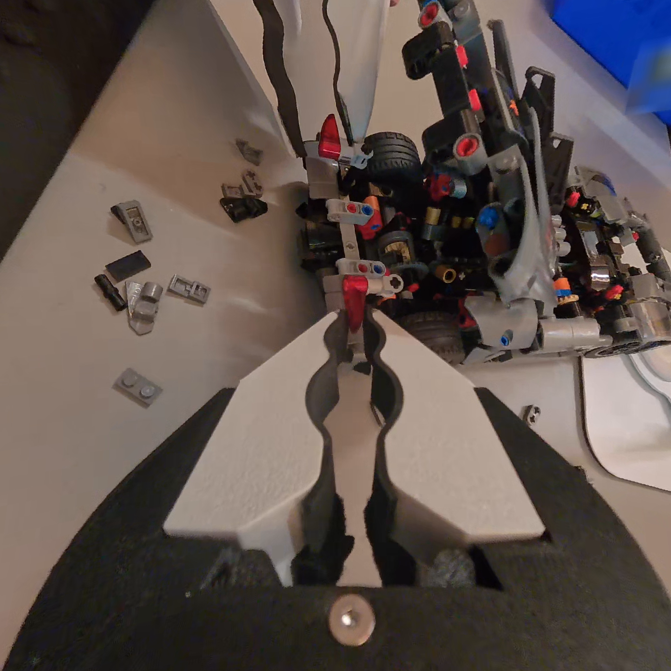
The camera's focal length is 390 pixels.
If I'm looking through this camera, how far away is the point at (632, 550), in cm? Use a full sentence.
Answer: The point at (632, 550) is at a depth of 5.8 centimeters.
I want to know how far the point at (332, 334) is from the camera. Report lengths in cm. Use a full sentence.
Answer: From where the picture was taken, the point at (332, 334) is about 11.8 centimeters away.
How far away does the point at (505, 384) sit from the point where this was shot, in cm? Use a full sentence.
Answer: Looking through the camera, the point at (505, 384) is about 23.8 centimeters away.
